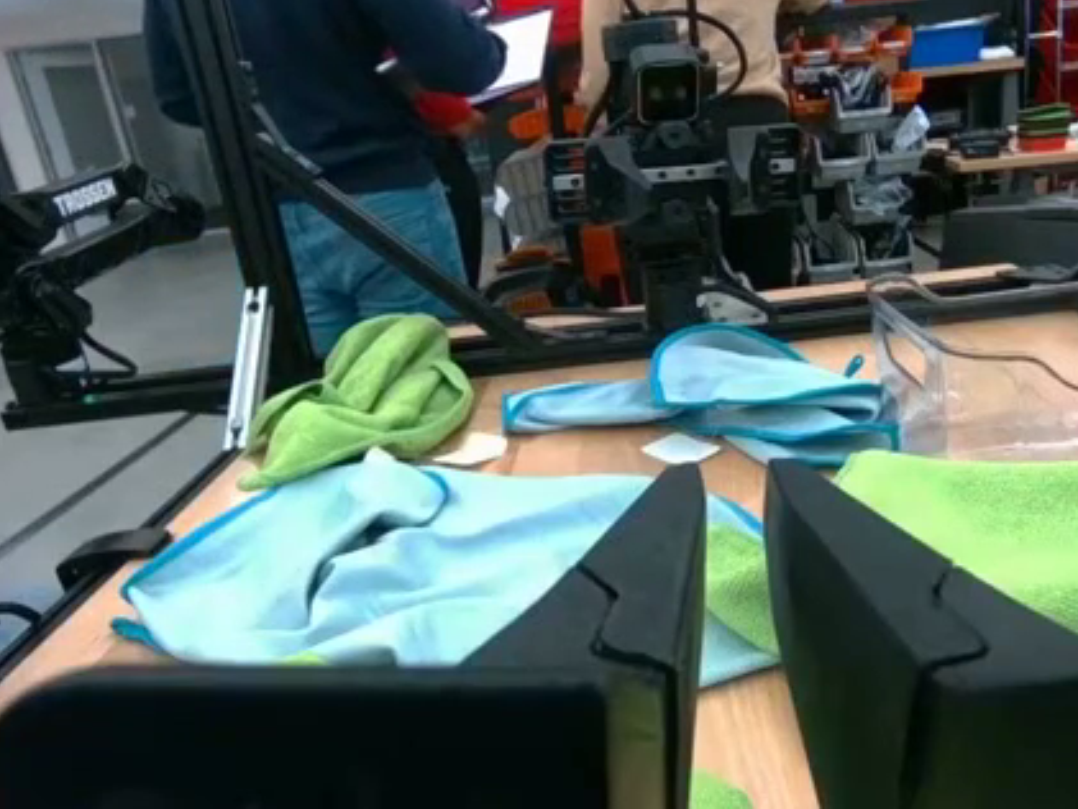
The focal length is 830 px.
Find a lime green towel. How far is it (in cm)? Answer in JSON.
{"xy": [393, 398], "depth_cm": 65.1}
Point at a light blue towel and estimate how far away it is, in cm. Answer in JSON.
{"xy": [375, 567], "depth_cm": 42.2}
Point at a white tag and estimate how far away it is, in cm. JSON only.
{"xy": [482, 446], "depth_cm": 61.0}
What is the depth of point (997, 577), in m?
0.302
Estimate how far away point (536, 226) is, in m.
2.831
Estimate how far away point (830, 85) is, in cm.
223.1
